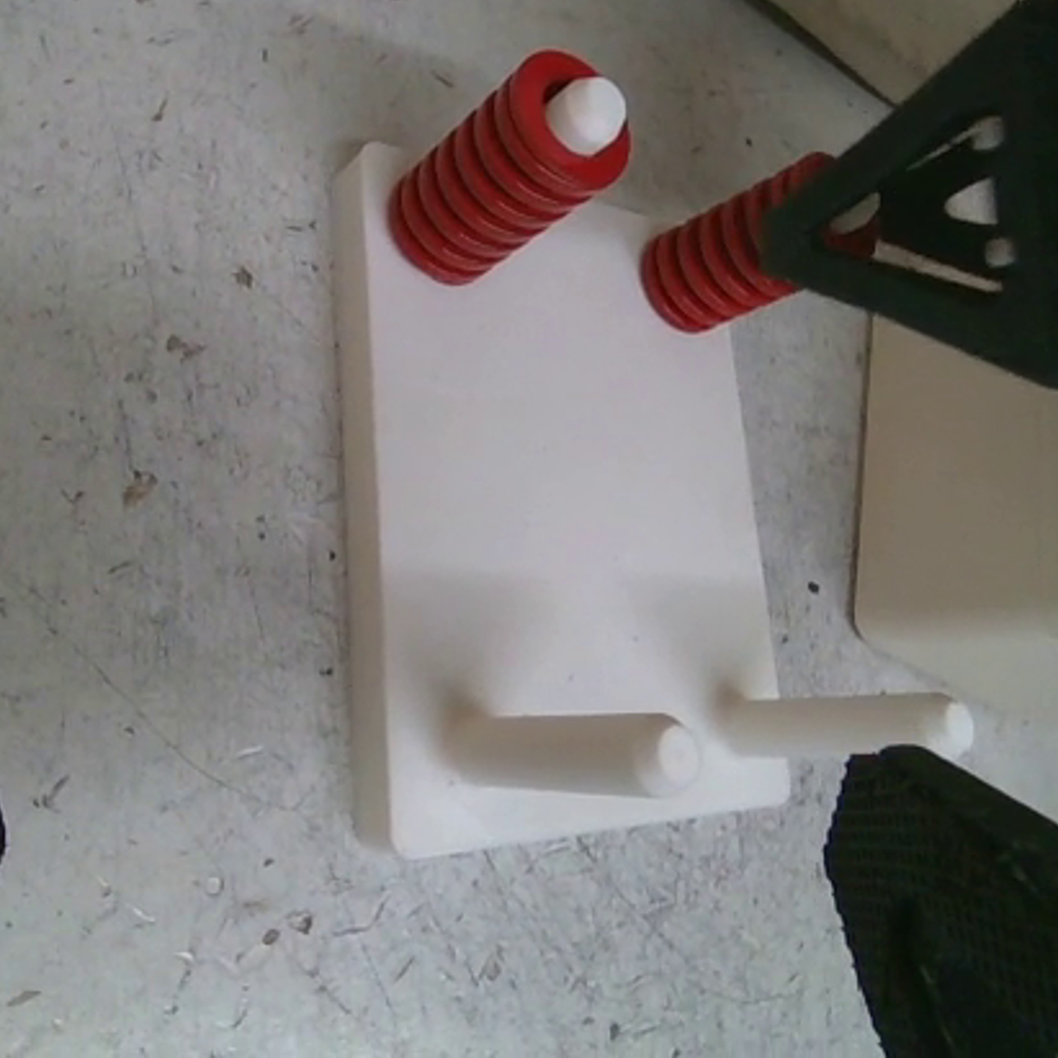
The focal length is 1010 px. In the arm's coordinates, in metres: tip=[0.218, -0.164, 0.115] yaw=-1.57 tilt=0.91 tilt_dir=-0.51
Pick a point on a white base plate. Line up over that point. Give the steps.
White base plate: at (557, 492)
Spot straight below the gripper: (111, 793)
Offset right in the picture ≈ 0.096 m
Offset up in the picture ≈ 0.068 m
Picture right, in the arm's axes = (cos(yaw), sin(yaw)) = (cos(-1.57), sin(-1.57)) = (0.001, -1.000)
Picture up, in the arm's axes = (-sin(yaw), cos(yaw)) = (1.000, 0.001)
Move = offset right × picture right + offset up × picture up = 0.096 × (0.001, -1.000) + 0.068 × (1.000, 0.001) = (0.068, -0.096) m
Goal = tip + move = (0.218, -0.164) + (0.068, -0.096) = (0.286, -0.260) m
Length of the move = √(0.068² + (-0.096)²) = 0.118 m
Lined up before the move (within 0.02 m)? 0.118 ≥ 0.02, so no
